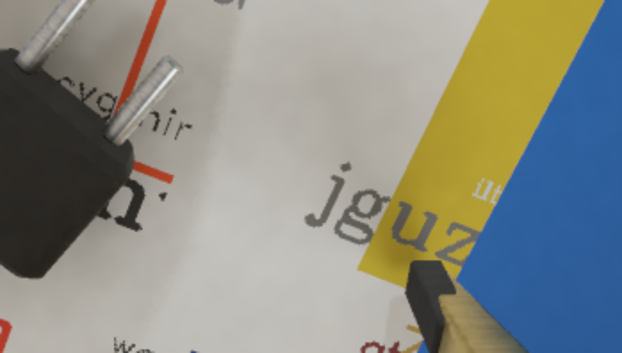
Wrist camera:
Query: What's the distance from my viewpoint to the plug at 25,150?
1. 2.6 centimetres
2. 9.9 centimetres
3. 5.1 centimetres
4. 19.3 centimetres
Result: 2. 9.9 centimetres
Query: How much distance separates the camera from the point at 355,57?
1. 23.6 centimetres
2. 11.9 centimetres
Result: 2. 11.9 centimetres
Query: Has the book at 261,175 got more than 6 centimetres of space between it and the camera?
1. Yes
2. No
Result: 1. Yes
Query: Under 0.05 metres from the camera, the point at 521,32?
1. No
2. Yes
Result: 1. No
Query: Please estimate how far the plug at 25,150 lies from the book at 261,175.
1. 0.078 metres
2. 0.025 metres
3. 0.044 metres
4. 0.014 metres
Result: 3. 0.044 metres
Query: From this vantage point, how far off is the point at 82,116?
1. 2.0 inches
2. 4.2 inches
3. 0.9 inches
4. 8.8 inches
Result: 2. 4.2 inches
